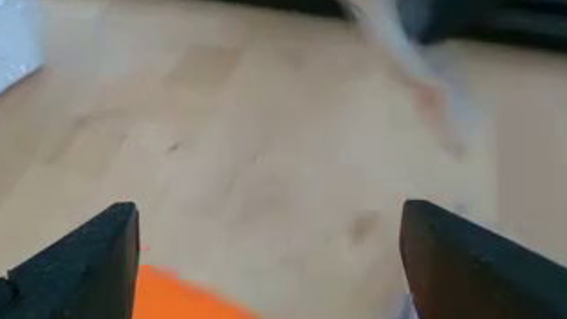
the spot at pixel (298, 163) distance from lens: 376 millimetres
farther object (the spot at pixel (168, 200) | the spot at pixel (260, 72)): the spot at pixel (260, 72)
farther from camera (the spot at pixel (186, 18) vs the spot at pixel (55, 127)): the spot at pixel (186, 18)
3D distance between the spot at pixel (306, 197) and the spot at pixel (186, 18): 219 millimetres
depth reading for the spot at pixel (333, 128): 400 millimetres
